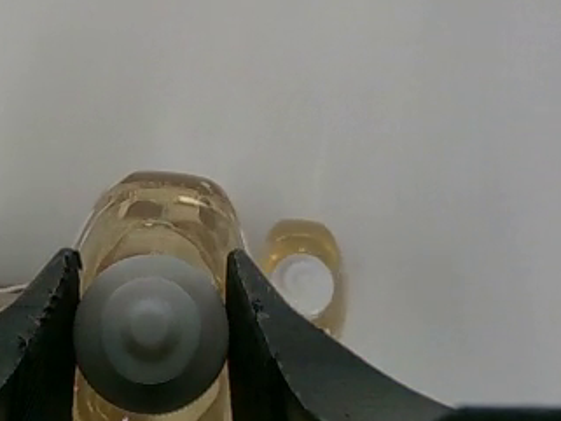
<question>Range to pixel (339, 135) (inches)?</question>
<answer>21.8 in.</answer>
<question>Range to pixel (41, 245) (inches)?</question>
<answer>20.2 in.</answer>
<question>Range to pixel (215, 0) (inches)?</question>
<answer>22.9 in.</answer>
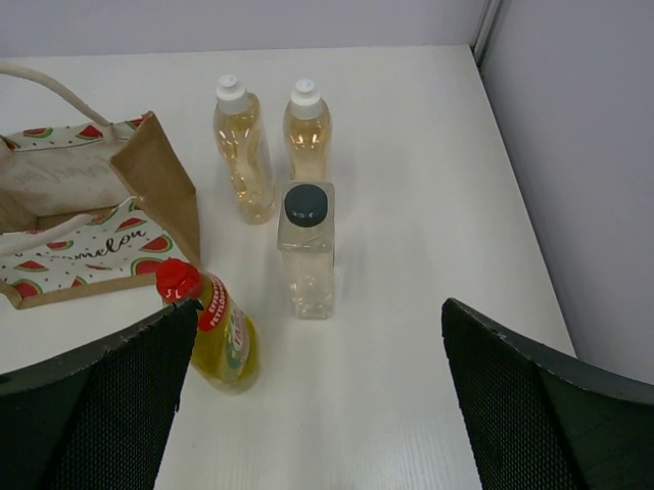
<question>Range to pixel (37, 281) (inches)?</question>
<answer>18.0 in.</answer>
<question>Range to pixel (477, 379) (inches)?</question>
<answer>4.4 in.</answer>
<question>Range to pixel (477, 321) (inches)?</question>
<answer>4.5 in.</answer>
